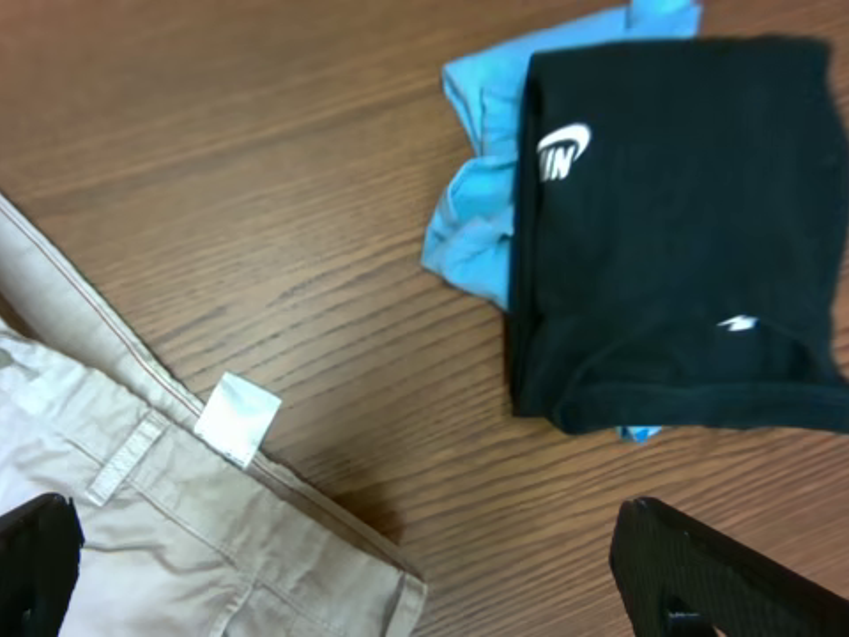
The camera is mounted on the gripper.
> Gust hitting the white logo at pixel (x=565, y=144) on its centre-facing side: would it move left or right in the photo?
Right.
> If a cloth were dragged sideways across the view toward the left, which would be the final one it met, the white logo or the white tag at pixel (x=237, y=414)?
The white tag.
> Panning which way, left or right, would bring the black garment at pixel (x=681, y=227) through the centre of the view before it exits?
Right.
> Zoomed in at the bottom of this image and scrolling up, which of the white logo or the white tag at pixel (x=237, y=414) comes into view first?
The white tag.
